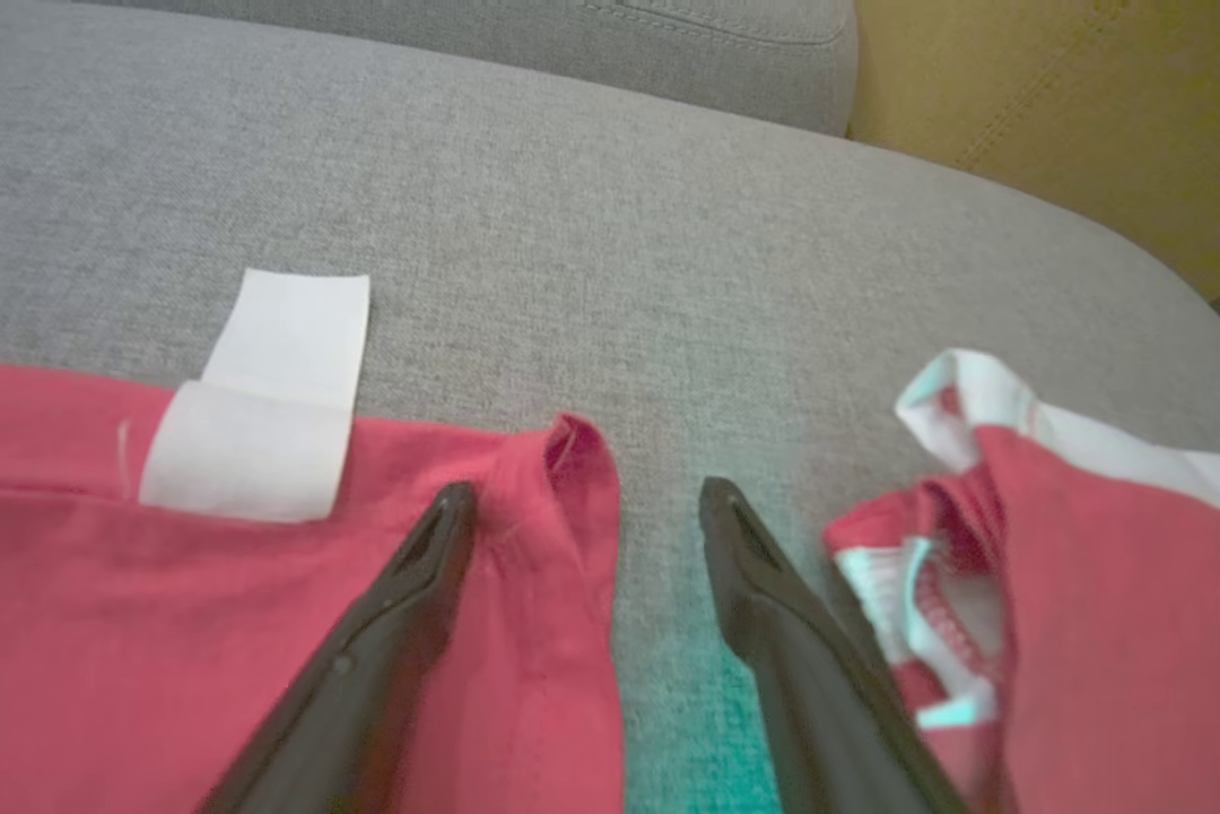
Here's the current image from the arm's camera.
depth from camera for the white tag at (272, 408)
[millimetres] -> ~97 millimetres
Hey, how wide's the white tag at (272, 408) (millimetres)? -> ~29 millimetres
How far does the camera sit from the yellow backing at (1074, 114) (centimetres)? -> ~28.1 centimetres
